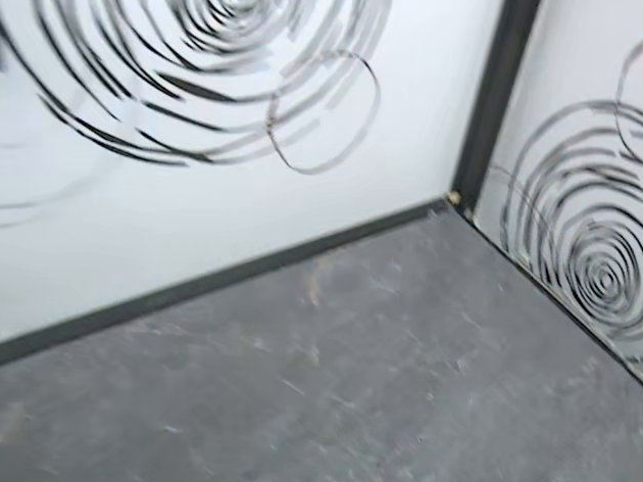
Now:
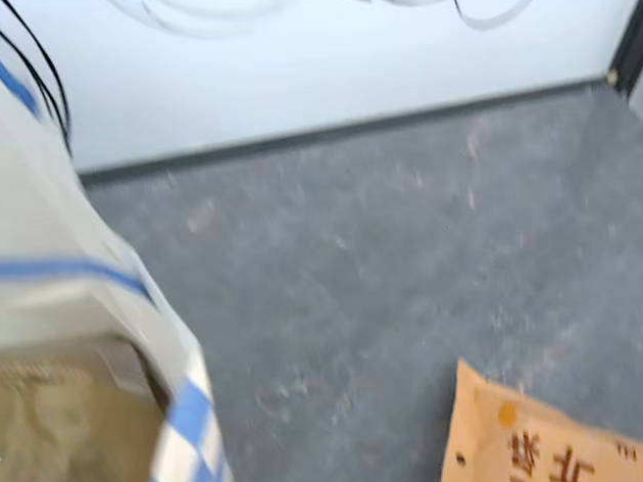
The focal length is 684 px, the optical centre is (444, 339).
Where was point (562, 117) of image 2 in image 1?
[406, 248]
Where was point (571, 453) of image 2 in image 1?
out of view
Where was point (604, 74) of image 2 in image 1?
[446, 195]
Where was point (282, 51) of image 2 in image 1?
[94, 228]
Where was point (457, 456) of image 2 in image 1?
out of view
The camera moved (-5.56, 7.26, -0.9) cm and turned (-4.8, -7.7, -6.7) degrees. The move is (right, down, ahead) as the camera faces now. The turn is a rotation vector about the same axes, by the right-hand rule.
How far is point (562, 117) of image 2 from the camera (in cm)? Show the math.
Match in image 1: (406, 248)
Lens distortion: small, but non-square pixels can throw off triangulation
Depth ~ 74.2 cm
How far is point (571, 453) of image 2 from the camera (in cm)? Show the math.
Match in image 1: out of view, so can't triangulate
Depth ~ 44.5 cm
